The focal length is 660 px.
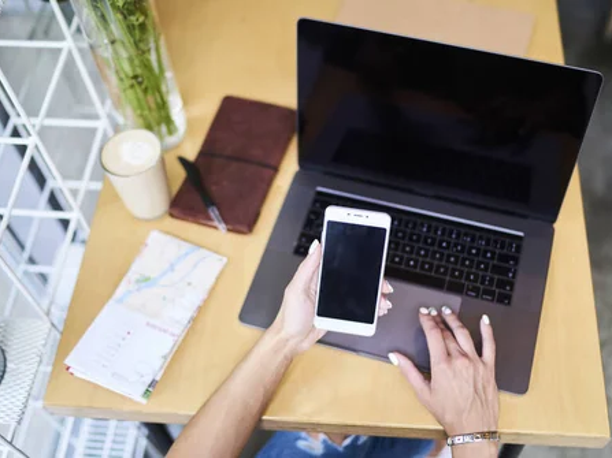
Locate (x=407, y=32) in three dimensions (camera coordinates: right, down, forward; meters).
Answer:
(0.17, -0.33, 1.09)

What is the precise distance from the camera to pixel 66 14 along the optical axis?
1.06m

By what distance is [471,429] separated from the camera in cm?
80

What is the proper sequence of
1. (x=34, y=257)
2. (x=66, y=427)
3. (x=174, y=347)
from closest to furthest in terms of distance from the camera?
1. (x=174, y=347)
2. (x=66, y=427)
3. (x=34, y=257)

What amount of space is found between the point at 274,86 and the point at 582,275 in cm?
55

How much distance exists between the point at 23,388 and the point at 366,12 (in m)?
0.78

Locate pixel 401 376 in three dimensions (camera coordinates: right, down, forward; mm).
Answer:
(122, 189, 839)

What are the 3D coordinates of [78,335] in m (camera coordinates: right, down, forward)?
(-0.30, 0.14, 0.88)

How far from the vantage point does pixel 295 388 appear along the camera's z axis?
841mm

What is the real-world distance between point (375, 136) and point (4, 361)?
0.56 m

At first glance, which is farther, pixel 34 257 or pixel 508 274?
pixel 34 257

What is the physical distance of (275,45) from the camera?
112 cm

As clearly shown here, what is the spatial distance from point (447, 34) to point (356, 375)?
1.93 feet

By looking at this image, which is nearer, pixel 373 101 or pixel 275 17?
pixel 373 101

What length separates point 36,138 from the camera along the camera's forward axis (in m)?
0.83

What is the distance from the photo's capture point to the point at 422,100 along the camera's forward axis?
2.78 ft

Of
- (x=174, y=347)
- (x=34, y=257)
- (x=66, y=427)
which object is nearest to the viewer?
(x=174, y=347)

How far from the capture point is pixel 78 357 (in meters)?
0.86

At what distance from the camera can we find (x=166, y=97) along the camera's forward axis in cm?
98

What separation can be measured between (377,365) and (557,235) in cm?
32

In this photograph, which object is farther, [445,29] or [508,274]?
[445,29]

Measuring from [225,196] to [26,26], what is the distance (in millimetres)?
419

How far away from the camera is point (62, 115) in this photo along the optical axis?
3.82 feet
